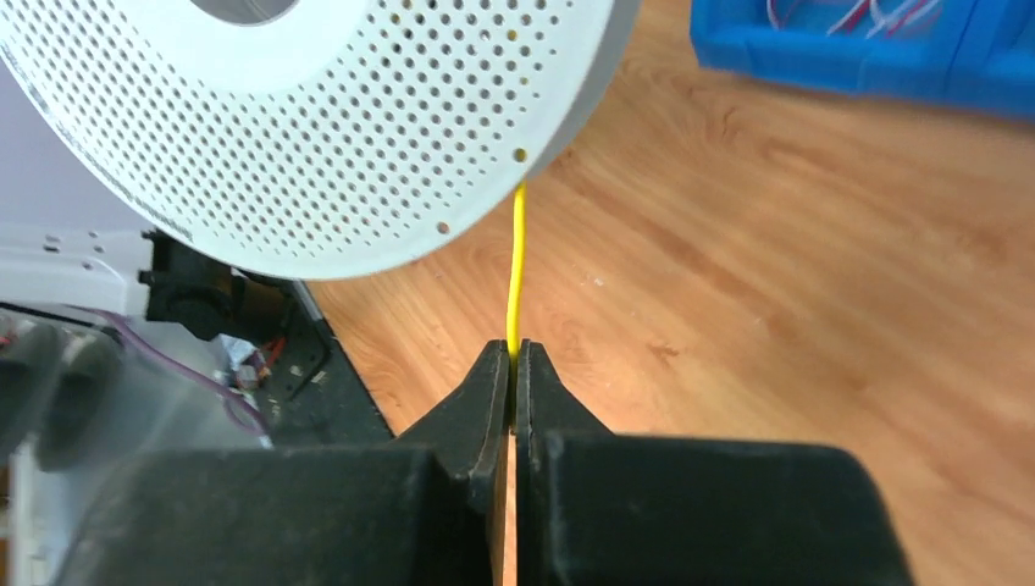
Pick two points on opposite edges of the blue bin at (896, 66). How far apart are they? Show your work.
True size ≈ 14.8 cm
Opposite edges: (697, 51), (956, 51)
Apparent size = 956 − 697 = 259 px
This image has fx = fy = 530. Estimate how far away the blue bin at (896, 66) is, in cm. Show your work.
Depth = focal length × true size ÷ apparent size = 530 × 14.8 ÷ 259 = 30.3 cm
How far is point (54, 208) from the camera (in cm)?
66.2
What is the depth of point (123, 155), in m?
0.164
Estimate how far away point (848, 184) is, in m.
0.329
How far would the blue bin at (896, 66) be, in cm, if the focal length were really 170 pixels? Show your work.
Depth = focal length × true size ÷ apparent size = 170 × 14.8 ÷ 259 = 9.7 cm
